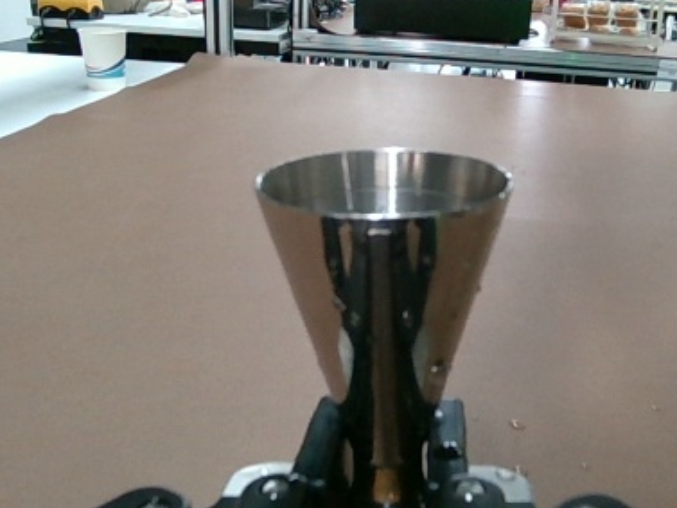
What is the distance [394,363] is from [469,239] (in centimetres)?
2.4

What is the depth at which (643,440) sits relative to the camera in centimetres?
30.4

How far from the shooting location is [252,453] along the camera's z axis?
30.2 centimetres

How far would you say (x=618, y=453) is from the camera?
29.7cm

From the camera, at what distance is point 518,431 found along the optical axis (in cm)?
31.1

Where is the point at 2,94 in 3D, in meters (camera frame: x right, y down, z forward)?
(-0.448, -0.217, 0.984)

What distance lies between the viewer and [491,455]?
298mm

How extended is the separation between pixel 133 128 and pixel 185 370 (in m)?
0.518

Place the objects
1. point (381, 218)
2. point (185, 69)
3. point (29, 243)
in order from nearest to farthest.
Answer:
point (381, 218) < point (29, 243) < point (185, 69)

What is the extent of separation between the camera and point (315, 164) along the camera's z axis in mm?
134

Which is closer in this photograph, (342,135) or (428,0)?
(342,135)

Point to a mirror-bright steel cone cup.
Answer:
(383,273)

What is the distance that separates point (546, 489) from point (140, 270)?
0.963 ft

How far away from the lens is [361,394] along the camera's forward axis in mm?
121

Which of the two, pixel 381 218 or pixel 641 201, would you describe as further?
pixel 641 201

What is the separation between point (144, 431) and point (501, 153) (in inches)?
21.55

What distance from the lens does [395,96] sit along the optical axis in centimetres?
104.7

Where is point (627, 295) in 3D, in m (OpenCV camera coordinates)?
(0.188, 0.028, 0.437)
